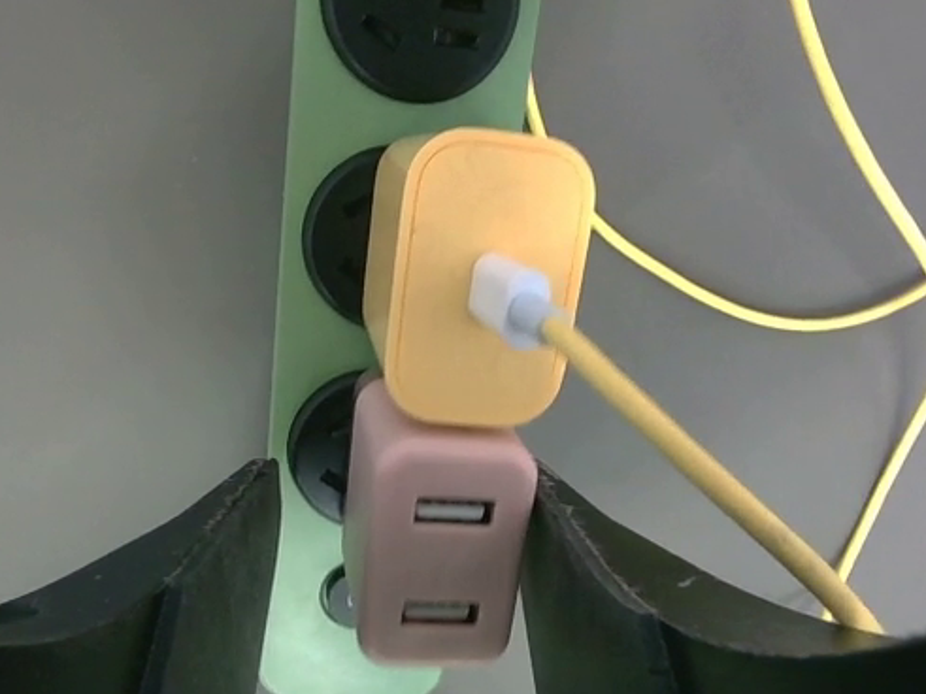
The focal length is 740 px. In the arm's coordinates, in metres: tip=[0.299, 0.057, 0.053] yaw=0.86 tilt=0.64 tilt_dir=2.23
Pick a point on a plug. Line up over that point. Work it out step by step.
Plug: at (440, 502)
Going straight down, the gripper lands at: (393, 476)
Gap right in the image ≈ 0.002 m
Gap up in the image ≈ 0.010 m, ignoring height (the point only appears below the landing spot because of the viewpoint)
Image right, in the arm's axes = (cos(yaw), sin(yaw)) = (cos(0.86), sin(0.86)) = (0.652, 0.758)
Image up, in the arm's axes = (-sin(yaw), cos(yaw)) = (-0.758, 0.652)
Move = gap right * image right + gap up * image up = 0.002 * (0.652, 0.758) + 0.010 * (-0.758, 0.652) = (-0.006, 0.008) m
Goal = tip + move = (0.299, 0.057) + (-0.006, 0.008) = (0.293, 0.065) m
Length of the move = sqrt((-0.006)^2 + 0.008^2) = 0.010 m
Lined up already (within 0.02 m)? 0.010 < 0.02, so yes
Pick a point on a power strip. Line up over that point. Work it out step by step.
Power strip: at (314, 662)
Going straight down, the gripper lands at: (393, 476)
Gap right in the image ≈ -0.018 m
Gap up in the image ≈ -0.051 m
Image right, in the arm's axes = (cos(yaw), sin(yaw)) = (cos(0.86), sin(0.86)) = (0.652, 0.758)
Image up, in the arm's axes = (-sin(yaw), cos(yaw)) = (-0.758, 0.652)
Move = gap right * image right + gap up * image up = -0.018 * (0.652, 0.758) + (-0.051) * (-0.758, 0.652) = (0.027, -0.047) m
Goal = tip + move = (0.299, 0.057) + (0.027, -0.047) = (0.326, 0.010) m
Length of the move = sqrt(0.027^2 + (-0.047)^2) = 0.054 m
Lined up already (within 0.02 m)? 0.054 >= 0.02, so no
